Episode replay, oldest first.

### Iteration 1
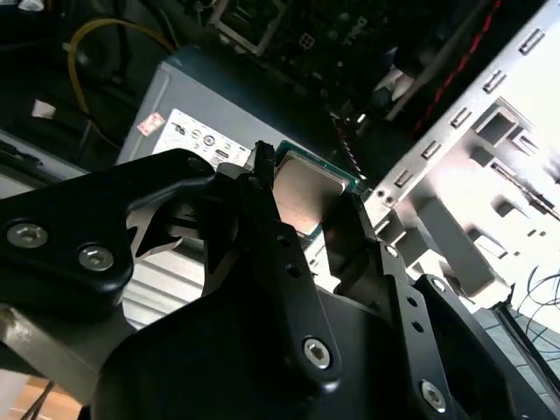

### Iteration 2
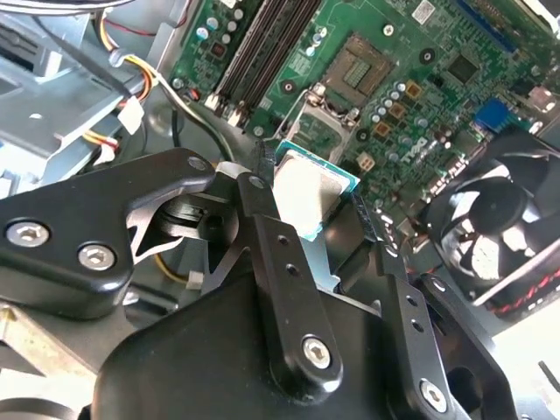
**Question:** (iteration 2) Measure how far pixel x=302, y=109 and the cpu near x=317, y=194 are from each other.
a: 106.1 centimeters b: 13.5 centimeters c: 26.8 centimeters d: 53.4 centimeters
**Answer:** b

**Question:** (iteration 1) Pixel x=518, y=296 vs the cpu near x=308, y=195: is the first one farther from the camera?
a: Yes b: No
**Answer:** a

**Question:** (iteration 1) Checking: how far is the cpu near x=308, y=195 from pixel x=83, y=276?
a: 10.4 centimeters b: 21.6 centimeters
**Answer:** a

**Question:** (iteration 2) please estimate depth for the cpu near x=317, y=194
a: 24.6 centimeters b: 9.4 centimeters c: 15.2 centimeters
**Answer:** c

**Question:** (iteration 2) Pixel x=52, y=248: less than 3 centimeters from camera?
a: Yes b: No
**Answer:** b

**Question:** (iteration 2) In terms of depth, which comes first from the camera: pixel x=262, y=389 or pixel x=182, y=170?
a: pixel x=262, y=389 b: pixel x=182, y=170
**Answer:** a

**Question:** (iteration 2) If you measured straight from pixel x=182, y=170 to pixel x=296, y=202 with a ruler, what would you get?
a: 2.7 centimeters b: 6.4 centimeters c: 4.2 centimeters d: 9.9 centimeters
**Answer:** b

